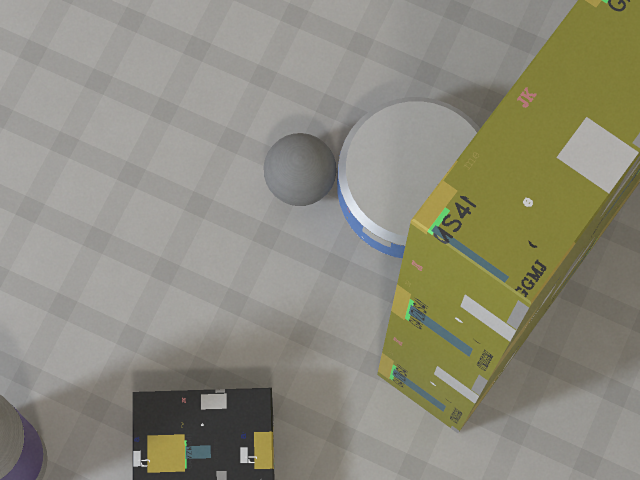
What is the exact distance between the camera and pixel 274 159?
878 mm

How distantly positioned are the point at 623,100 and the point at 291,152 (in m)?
0.293

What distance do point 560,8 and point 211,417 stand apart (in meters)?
0.313

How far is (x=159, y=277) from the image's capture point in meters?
0.895

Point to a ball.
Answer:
(299, 169)

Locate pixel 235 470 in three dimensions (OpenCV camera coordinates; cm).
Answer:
(-4.3, 11.8, 83.7)

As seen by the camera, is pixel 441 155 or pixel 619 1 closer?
pixel 619 1

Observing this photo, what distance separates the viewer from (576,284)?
89.6cm

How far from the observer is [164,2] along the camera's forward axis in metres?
0.940

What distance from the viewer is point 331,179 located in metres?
0.884

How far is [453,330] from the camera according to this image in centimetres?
69.4

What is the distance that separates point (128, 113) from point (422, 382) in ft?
0.774

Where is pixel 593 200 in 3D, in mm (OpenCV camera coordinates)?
(101, -15, 601)

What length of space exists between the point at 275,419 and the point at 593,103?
0.327m

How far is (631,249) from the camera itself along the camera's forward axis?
2.959ft

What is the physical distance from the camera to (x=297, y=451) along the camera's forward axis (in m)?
0.870

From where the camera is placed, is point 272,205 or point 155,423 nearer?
point 155,423
